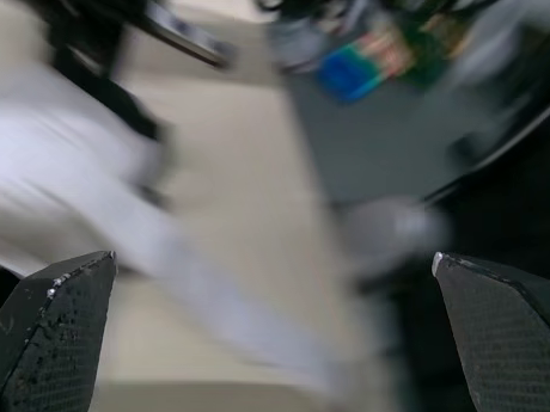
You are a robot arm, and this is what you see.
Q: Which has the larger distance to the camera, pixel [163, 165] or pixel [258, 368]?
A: pixel [163, 165]
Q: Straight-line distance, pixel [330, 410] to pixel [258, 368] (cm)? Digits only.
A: 4
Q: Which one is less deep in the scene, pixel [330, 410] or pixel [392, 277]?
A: pixel [330, 410]
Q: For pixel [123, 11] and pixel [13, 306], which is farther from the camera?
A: pixel [123, 11]
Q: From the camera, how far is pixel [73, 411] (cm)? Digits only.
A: 7
